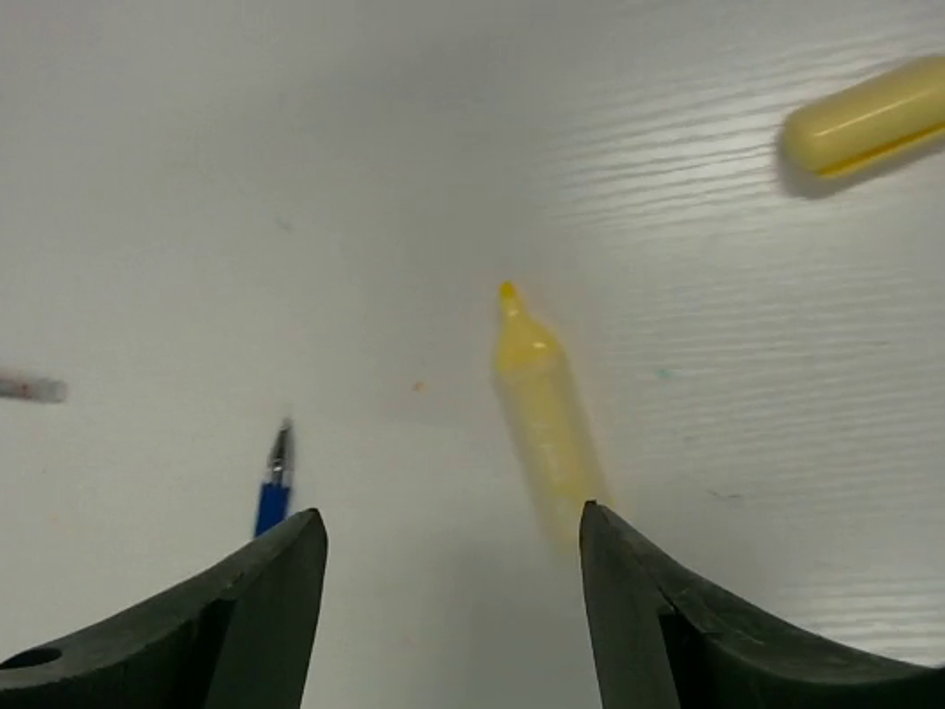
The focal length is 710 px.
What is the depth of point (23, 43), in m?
0.270
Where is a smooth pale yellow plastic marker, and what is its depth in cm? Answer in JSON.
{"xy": [537, 390], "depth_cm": 22.2}
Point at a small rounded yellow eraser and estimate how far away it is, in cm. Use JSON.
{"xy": [905, 107], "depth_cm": 18.0}
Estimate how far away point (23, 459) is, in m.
0.293
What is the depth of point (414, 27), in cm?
22.8
